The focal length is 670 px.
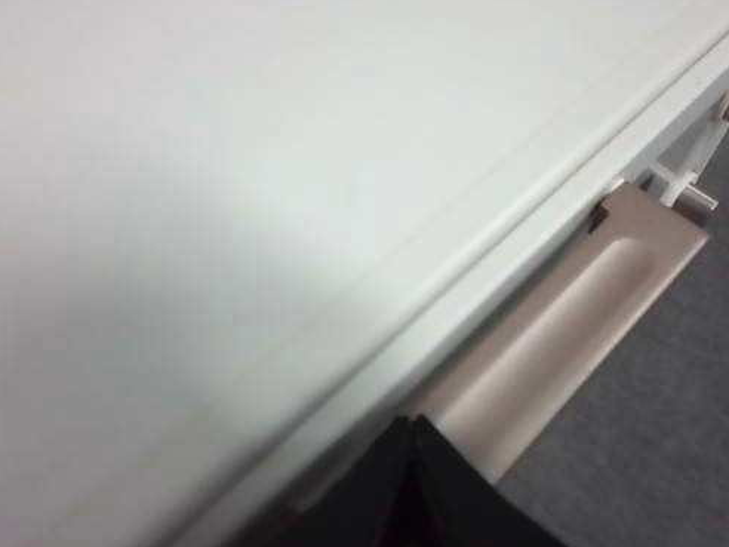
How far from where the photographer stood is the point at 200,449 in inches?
4.99

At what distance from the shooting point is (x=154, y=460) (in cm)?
12.6

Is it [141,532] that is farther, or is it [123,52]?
[123,52]

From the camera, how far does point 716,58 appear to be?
0.179 m

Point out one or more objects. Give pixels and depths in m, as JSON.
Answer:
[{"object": "handle", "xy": [563, 331], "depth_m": 0.145}]

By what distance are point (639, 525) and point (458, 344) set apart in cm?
21.2

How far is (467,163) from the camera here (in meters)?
0.159

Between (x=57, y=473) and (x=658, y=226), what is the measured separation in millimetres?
139

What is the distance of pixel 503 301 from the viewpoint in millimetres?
155

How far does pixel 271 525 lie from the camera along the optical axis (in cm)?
12.9

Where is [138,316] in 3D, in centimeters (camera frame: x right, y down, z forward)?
(-4.7, 0.9, 14.3)

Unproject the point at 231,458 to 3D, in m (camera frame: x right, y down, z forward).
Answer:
(-0.025, 0.035, 0.126)

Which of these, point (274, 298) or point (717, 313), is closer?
point (274, 298)

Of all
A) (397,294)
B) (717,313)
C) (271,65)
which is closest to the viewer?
(397,294)

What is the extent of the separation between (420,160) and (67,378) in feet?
0.292

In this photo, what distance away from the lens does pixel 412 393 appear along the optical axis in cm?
14.4

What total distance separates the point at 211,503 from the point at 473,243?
0.247 ft

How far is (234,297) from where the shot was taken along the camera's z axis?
14.4cm
